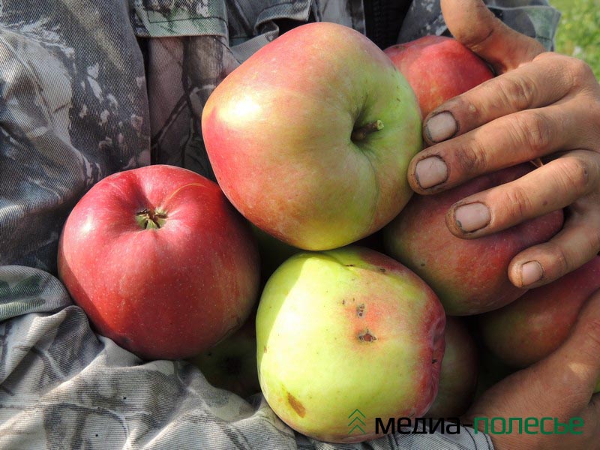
- When you look at this photo, can you tell me which of the two, the point at (184, 111) or the green and red apple at (314, 137), is positioned farther away from the camera that took it?
- The point at (184, 111) lies farther out.
- When you look at this photo, can you tell me which of the two, the point at (407, 223) or the point at (80, 380), is positioned farther away from the camera that took it?
- The point at (407, 223) lies farther out.
- What distance separates the point at (266, 186) from the camera in mm?
- 303 mm from the camera.
- dist the green and red apple at (314, 137) to the point at (184, 111) in mm?
- Around 101 mm.
- Find the real distance, not the image one, between the point at (407, 223) and the point at (80, 380). Report lengths in mm.
- The distance is about 154 mm.
